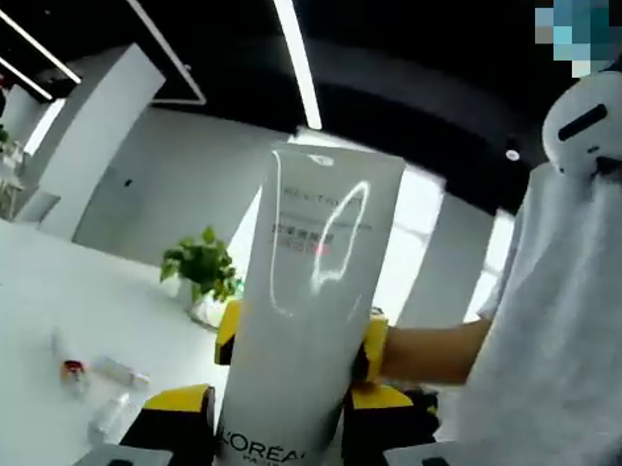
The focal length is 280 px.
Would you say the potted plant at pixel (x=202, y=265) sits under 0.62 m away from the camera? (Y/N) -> N
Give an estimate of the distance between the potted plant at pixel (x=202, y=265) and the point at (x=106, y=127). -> 2.40 m
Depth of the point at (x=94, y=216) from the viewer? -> 2.96 m
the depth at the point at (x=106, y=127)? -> 2.25 m
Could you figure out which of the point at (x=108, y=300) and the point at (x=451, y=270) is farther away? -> The point at (x=451, y=270)
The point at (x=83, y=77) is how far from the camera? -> 2.03 m
